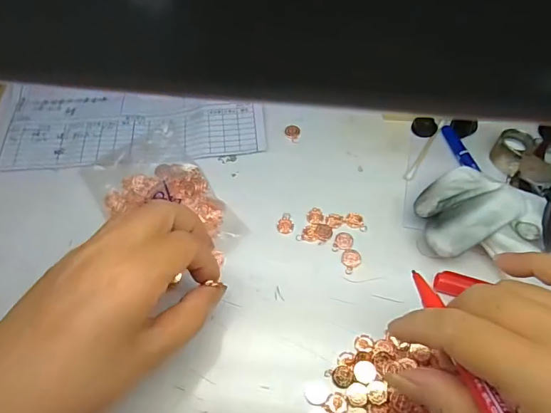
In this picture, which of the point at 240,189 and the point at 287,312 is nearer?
the point at 287,312

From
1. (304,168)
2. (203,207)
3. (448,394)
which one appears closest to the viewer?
(448,394)

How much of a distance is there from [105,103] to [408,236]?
0.266 m

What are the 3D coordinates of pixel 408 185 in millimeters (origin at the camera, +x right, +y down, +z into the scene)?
(99, -16, 304)

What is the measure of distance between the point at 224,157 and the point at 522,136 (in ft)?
0.725

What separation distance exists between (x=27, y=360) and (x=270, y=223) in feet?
0.542

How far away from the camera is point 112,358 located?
17.2cm

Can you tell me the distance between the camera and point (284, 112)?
0.339m

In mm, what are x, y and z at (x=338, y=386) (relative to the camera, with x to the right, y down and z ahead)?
(36, 101, 232)

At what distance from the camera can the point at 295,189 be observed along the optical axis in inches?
12.03

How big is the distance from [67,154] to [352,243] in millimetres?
225

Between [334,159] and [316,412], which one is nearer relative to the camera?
[316,412]

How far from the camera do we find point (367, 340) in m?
0.244

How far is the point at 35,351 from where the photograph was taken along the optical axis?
6.32 inches

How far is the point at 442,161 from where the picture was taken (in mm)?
311

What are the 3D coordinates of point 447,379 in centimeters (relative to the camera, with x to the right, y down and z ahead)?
(7.3, 7.4, 17.5)

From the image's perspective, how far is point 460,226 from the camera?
257 mm

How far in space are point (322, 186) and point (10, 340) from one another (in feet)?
0.697

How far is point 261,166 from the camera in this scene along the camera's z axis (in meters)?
0.314

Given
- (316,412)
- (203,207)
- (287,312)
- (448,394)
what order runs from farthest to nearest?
(203,207) → (287,312) → (316,412) → (448,394)

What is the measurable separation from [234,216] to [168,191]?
50mm

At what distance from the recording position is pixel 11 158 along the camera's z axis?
12.19 inches

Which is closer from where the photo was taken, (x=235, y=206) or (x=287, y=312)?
(x=287, y=312)
